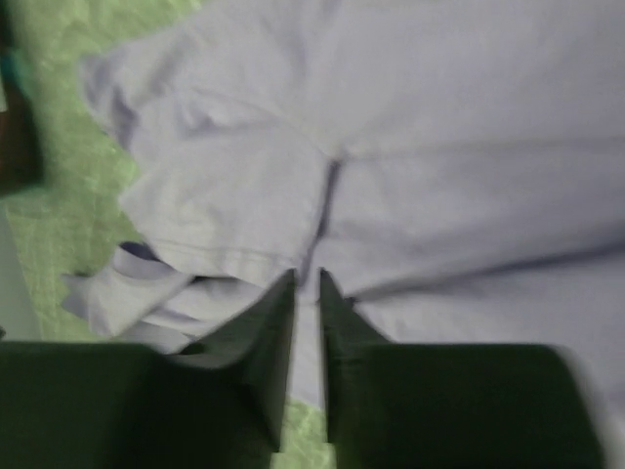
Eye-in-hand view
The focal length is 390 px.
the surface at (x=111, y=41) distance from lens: 32 centimeters.
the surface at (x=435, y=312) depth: 21 centimeters.
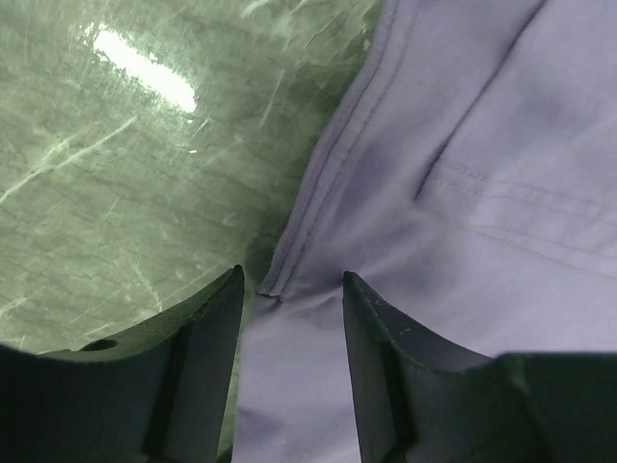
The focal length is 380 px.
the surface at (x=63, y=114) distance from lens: 12 centimeters.
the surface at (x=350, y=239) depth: 15 centimeters.
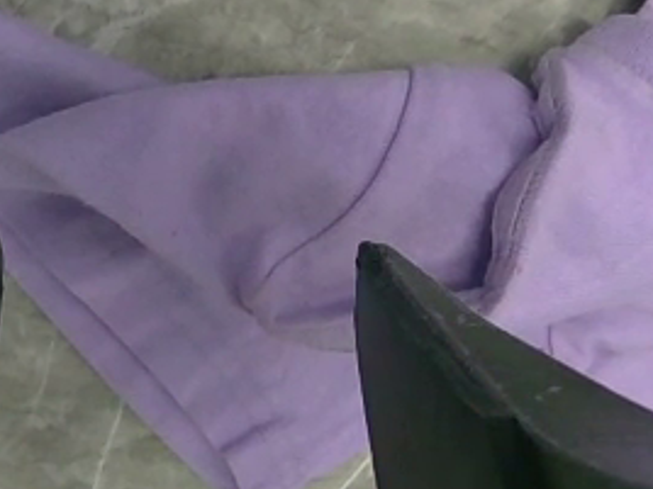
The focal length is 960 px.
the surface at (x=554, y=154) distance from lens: 23 centimeters.
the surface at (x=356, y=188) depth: 22 centimeters.
